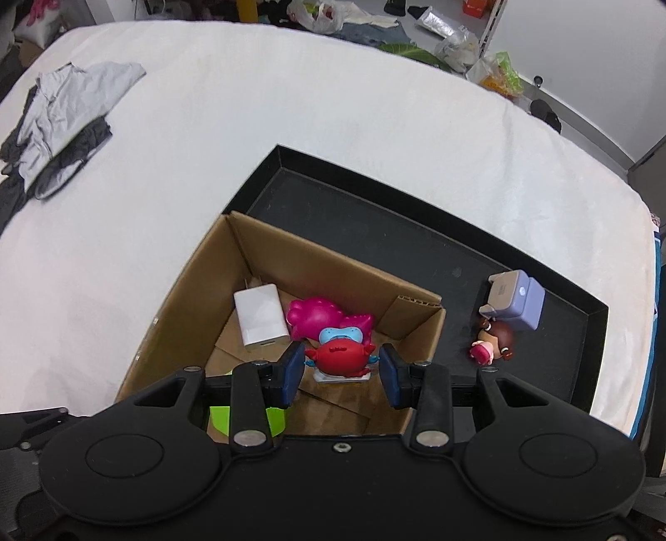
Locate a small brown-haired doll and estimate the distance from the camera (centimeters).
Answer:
(493, 341), 24.7 centimeters

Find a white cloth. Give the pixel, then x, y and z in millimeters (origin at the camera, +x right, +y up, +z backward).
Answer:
(291, 125), at (-62, 183, -346)

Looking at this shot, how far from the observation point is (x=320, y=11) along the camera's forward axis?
91.0 centimetres

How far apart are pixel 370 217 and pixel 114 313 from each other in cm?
29.0

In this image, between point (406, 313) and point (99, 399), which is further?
point (99, 399)

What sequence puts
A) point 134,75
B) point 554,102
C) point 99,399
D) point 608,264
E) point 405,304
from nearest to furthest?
point 405,304 → point 99,399 → point 608,264 → point 134,75 → point 554,102

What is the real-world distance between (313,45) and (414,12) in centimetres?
134.0

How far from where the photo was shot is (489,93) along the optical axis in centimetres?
38.4

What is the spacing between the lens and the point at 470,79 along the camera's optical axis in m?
1.016

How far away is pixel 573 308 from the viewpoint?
0.938 feet

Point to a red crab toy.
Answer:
[339,354]

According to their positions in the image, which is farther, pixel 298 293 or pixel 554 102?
pixel 554 102

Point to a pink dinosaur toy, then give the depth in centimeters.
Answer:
(316, 316), 22.4 centimeters

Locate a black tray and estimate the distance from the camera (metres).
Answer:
[375,217], 0.307 metres

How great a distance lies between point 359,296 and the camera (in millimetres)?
209

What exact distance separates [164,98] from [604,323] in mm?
672

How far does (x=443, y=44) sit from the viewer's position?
3.279 ft

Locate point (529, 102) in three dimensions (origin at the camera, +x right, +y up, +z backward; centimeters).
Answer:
(82.0, 76.0, -102.9)

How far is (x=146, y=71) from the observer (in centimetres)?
39.9

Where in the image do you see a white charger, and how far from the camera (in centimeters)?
(260, 318), 23.5 centimeters

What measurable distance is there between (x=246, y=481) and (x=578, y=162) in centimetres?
53.4

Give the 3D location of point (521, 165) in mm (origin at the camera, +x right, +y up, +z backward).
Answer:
(237, 145, -344)

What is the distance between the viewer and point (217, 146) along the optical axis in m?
0.333
